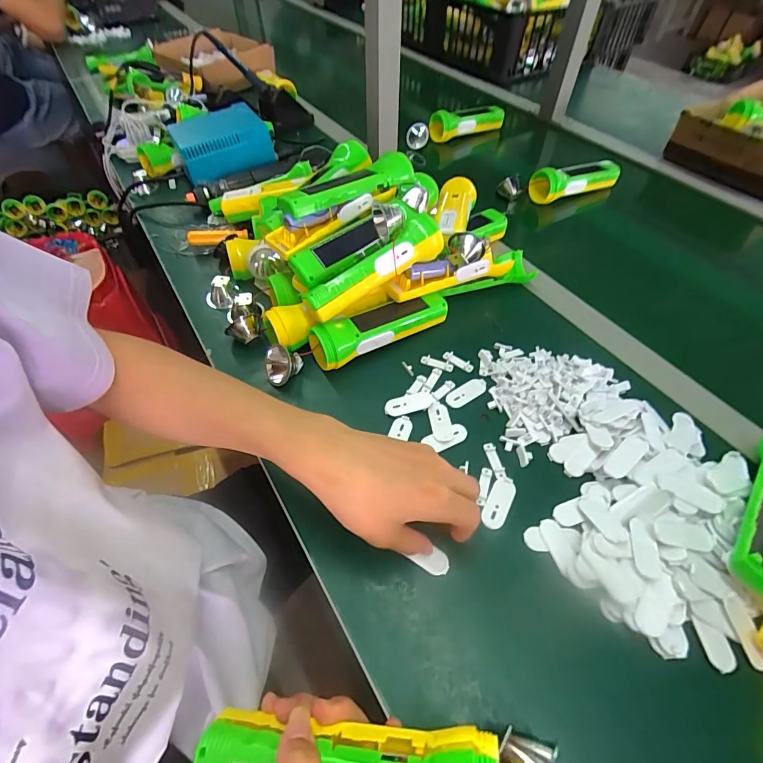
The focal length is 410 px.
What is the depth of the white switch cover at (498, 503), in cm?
36.2
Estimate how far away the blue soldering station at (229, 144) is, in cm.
66.2
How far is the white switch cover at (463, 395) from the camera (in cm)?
43.3
